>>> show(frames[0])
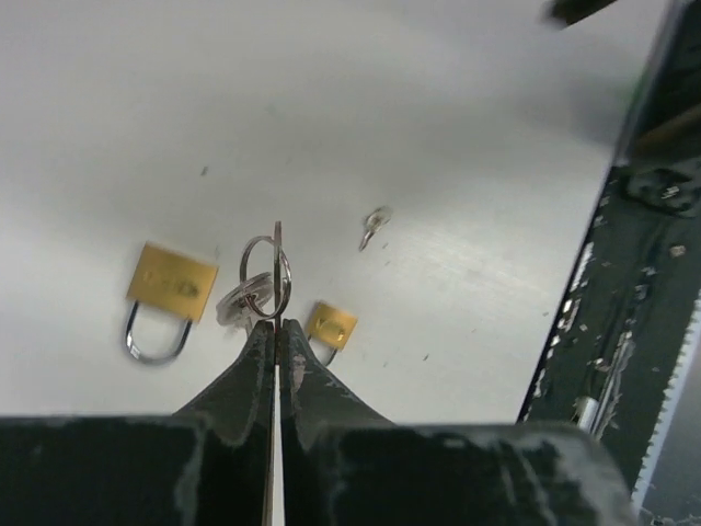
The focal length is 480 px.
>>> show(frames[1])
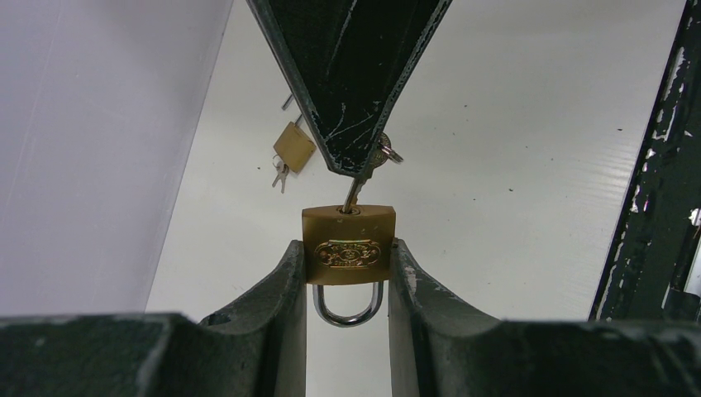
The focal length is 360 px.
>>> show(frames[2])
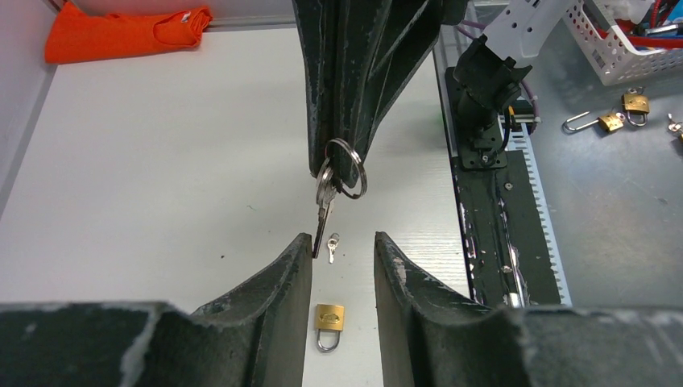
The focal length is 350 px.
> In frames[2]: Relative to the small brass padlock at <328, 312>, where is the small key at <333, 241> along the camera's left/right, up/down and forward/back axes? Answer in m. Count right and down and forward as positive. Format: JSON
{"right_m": 0.005, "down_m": -0.088, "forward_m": 0.045}
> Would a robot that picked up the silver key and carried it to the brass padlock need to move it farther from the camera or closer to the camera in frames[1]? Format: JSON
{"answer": "closer"}
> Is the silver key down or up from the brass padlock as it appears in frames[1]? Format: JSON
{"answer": "up"}
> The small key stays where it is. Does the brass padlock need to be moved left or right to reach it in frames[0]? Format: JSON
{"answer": "right"}
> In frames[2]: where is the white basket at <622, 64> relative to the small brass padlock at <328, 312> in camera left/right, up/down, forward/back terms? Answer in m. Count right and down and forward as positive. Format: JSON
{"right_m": 0.457, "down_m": -0.359, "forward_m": 0.082}
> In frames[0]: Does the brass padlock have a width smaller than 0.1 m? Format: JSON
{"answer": true}
